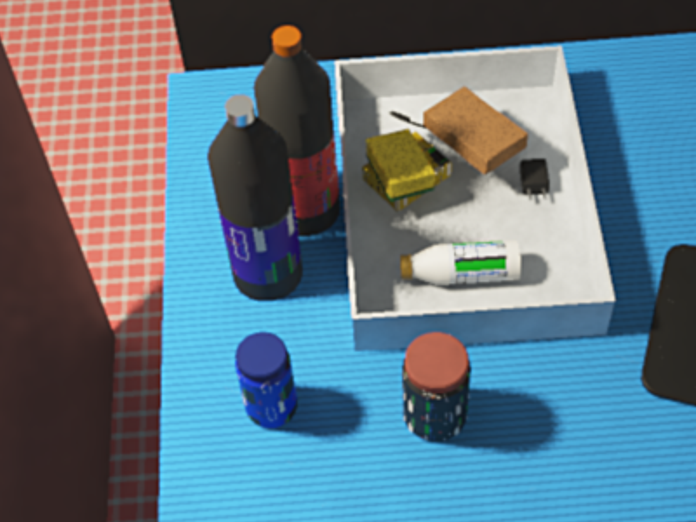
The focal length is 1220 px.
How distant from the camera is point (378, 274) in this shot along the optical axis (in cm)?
151.2

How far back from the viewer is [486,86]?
1667 millimetres

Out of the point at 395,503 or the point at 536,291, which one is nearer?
the point at 395,503

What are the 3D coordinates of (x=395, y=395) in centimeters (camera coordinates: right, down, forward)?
(5.6, 15.7, 141.9)

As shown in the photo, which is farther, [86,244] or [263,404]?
[86,244]

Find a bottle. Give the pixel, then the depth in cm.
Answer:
(303, 127), 138.1 cm

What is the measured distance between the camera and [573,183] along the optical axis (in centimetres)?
157.4

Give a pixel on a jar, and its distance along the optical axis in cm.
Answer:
[435,387], 128.0 cm

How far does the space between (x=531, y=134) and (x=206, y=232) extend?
450 mm

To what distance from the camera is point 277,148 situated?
1.31 meters

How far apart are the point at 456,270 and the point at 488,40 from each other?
657 mm

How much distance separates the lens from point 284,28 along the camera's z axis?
1327 mm

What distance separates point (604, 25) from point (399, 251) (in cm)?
68.6

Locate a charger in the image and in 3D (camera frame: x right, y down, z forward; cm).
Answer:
(535, 178), at (23.8, -10.5, 155.5)

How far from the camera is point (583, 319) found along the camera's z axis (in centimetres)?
142.2

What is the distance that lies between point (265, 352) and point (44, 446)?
0.55 metres

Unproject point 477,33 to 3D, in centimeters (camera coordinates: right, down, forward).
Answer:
(21.0, -36.8, 198.3)

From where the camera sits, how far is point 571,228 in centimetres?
153.9

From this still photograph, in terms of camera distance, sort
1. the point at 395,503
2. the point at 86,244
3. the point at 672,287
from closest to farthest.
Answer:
1. the point at 395,503
2. the point at 672,287
3. the point at 86,244

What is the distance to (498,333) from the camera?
1.44m
